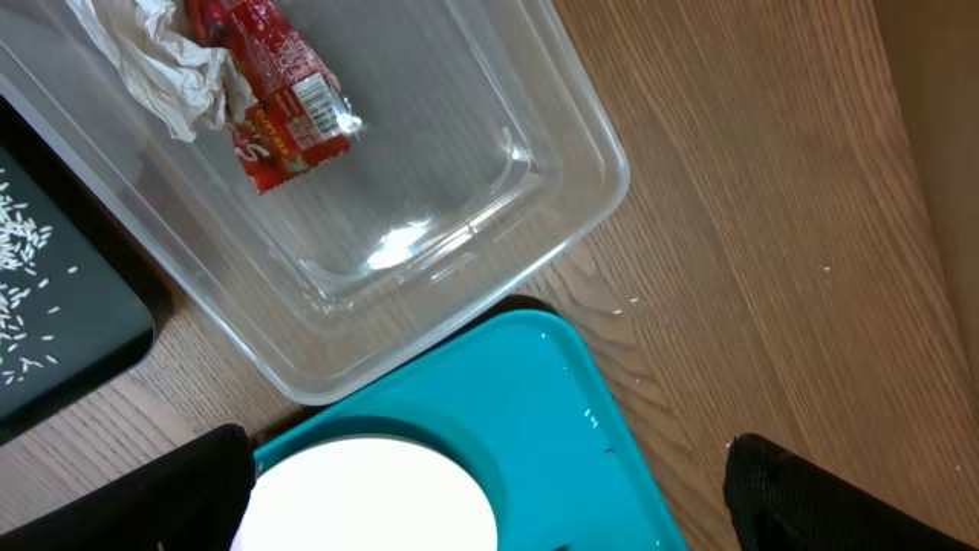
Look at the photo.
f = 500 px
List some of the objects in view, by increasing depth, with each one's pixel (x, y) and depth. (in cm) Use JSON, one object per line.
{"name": "crumpled white tissue", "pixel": [184, 83], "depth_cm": 22.5}
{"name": "red snack wrapper", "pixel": [300, 118], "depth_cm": 26.6}
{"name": "black tray", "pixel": [78, 308], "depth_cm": 28.4}
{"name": "clear plastic container", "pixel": [487, 149], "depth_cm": 31.0}
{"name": "white round plate", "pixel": [358, 492], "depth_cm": 34.0}
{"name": "blue tray", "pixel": [519, 400], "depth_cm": 35.9}

